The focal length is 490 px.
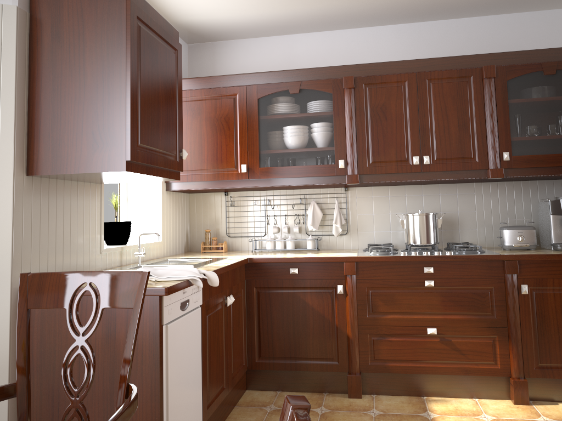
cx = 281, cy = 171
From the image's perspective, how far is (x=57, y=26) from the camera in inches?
78.8

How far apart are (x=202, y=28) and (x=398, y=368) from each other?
103 inches

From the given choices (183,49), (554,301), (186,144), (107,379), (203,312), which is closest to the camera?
(107,379)

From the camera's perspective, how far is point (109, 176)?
211 centimetres

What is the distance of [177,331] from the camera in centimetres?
193

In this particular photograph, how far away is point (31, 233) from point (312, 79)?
193cm

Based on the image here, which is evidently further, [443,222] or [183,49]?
[183,49]

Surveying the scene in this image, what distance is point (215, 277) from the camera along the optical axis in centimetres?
218

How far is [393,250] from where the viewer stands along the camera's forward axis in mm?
3194

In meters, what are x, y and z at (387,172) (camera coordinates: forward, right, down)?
(3.04, 0.66, 0.01)

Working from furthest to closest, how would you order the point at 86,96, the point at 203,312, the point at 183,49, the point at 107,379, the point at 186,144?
the point at 183,49
the point at 186,144
the point at 203,312
the point at 86,96
the point at 107,379

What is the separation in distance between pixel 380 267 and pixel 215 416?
1.22 meters

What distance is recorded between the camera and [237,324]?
2.80 m

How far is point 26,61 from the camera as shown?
2003 millimetres

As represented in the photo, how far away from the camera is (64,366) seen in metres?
1.17

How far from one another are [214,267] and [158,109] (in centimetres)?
85

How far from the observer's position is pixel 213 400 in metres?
2.35

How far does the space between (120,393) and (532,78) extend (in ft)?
9.28

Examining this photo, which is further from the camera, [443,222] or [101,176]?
[443,222]

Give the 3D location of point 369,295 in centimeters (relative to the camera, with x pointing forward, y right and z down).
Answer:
(288, 53, 73)

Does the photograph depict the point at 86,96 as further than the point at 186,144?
No

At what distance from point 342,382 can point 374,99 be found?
5.72 feet

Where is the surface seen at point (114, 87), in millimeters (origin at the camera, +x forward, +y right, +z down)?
(1933, -661, -334)
